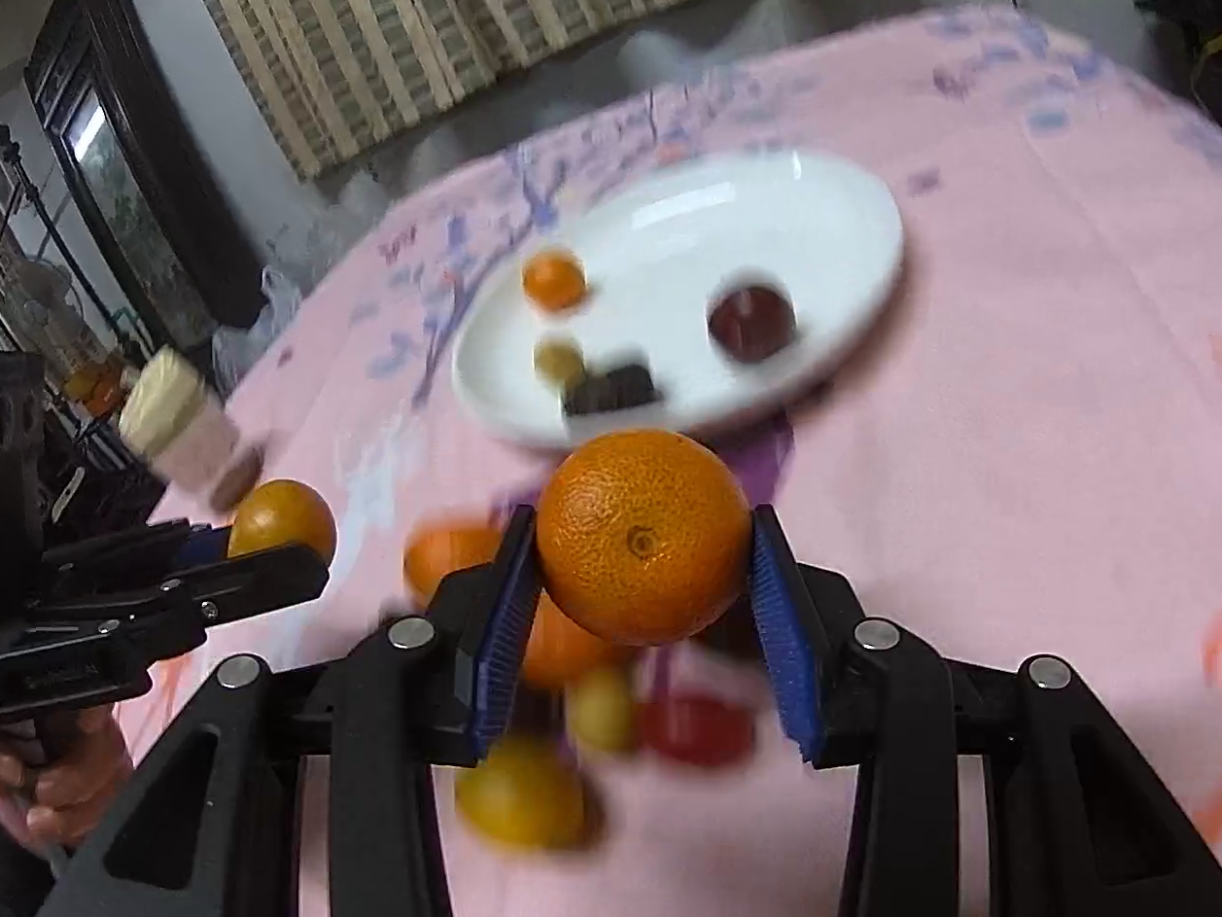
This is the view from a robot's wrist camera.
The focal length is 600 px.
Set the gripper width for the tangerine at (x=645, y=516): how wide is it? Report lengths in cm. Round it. Maybe 4cm.
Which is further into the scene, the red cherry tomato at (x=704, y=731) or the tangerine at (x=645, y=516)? That would be the red cherry tomato.
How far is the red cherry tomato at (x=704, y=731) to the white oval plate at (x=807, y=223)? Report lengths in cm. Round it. Approximately 28cm.
